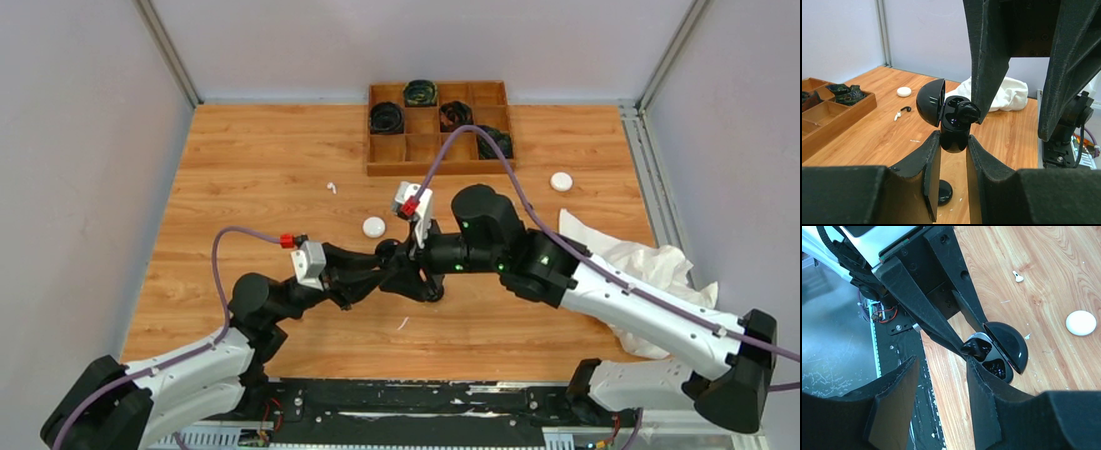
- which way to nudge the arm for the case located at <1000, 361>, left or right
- With the gripper as reference, the case located at <1000, 361> sits to the right.
